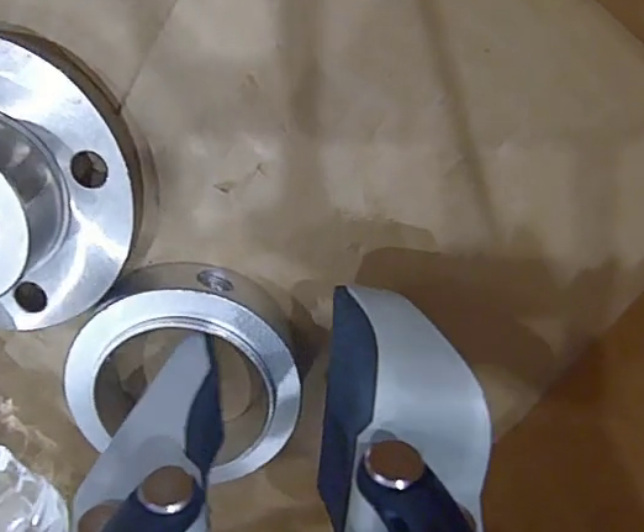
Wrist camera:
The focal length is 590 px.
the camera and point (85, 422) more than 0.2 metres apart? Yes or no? No
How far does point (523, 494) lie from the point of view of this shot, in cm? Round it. 13 centimetres
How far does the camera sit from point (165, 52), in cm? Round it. 11 centimetres
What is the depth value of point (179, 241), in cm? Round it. 12 centimetres
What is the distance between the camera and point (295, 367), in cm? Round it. 13 centimetres
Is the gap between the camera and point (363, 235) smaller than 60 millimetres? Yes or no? No
